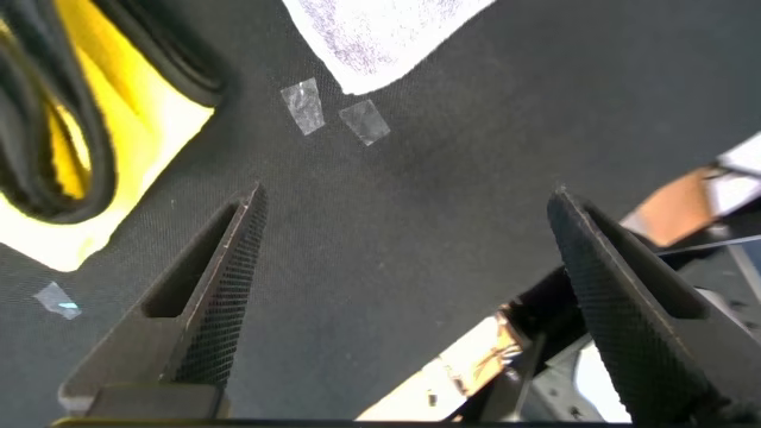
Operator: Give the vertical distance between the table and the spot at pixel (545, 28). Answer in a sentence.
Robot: It's 0.0 centimetres up.
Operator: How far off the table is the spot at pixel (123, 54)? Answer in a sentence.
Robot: Its height is 3.2 centimetres.
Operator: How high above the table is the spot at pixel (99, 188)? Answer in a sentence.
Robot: It's 8.3 centimetres up.
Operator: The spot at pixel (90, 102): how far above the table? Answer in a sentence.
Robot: Its height is 7.1 centimetres.
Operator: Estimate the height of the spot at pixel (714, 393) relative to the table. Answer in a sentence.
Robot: It's 19.6 centimetres up.
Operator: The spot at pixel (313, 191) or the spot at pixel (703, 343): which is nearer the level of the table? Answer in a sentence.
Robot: It's the spot at pixel (313, 191).
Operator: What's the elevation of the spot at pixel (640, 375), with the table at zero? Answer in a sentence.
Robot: Its height is 18.1 centimetres.
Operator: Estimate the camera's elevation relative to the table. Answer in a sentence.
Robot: It's 23.4 centimetres up.
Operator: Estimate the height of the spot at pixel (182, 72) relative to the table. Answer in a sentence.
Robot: It's 3.2 centimetres up.
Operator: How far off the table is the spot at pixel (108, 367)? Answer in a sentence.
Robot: It's 17.7 centimetres up.
